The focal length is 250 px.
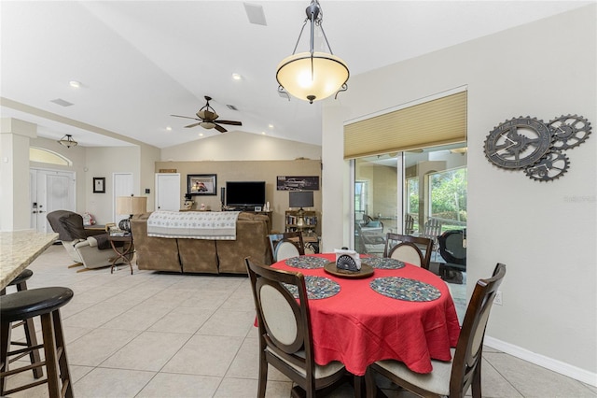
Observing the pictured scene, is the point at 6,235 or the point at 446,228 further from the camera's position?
the point at 446,228

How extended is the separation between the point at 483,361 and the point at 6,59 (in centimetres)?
666

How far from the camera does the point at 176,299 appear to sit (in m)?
3.14

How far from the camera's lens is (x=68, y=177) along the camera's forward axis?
729 cm

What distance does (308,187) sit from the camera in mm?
7863

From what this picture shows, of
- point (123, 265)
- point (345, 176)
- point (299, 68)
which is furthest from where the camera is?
point (123, 265)

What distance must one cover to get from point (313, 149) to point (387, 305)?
708 centimetres

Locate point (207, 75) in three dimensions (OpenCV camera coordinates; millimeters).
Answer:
(-1510, -2052, 4148)

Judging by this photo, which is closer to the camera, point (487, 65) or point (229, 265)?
point (487, 65)

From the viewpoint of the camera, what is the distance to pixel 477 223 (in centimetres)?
226

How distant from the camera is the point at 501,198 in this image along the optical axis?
212 centimetres

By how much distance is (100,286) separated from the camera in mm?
3566

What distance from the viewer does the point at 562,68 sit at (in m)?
1.84

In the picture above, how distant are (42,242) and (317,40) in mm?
2849

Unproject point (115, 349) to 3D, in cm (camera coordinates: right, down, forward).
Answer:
(-155, 127, 211)

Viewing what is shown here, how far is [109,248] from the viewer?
451 centimetres

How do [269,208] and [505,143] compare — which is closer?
[505,143]

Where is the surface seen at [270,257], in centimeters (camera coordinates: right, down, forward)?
(-26, 55, 238)

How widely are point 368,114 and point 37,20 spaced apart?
13.6 feet

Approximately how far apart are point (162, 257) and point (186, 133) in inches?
190

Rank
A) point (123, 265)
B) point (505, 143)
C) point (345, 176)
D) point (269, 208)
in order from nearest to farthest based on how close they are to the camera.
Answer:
1. point (505, 143)
2. point (345, 176)
3. point (123, 265)
4. point (269, 208)

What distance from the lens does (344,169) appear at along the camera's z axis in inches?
138

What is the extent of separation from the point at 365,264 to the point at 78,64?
5071mm
